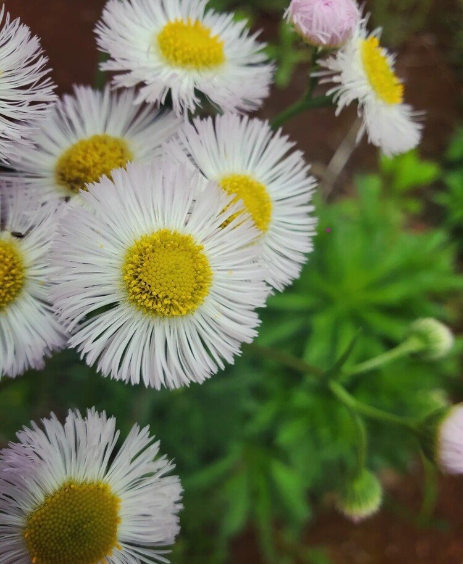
Input: How far back from the lens is the yellow disc floret at (166, 273) (millimetres)? Just the number.
Output: 79
Input: Camera distance of the flower bud at (361, 497) (millimetres)? Just the number.
Output: 99
Input: the green stem at (368, 408) further than 200 mm from cam
Output: No.
Input: Distance from camera to the point at (283, 204): does it exceed 54 mm?
Output: Yes.
Input: How far back from the lens is the point at (72, 245) (millimetres)? Just the number.
Output: 74
Input: Estimate, in the real 3D scene, the distance from the green stem at (368, 408) to the yellow disc floret at (166, 273). (Unit: millimetres) Just the number.
Output: 31
